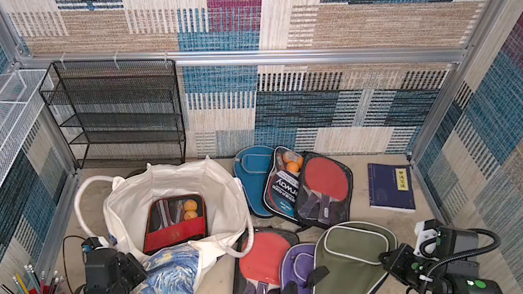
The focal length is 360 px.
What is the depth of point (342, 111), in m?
1.136
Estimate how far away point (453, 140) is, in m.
1.065
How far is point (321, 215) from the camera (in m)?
1.023
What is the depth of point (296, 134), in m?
1.203
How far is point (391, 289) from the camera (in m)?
0.933
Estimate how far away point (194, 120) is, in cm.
115.0
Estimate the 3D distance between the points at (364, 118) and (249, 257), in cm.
60.0
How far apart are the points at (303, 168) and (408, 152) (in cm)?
41.6
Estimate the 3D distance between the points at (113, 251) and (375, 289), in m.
0.558
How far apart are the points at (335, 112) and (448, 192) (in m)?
0.421
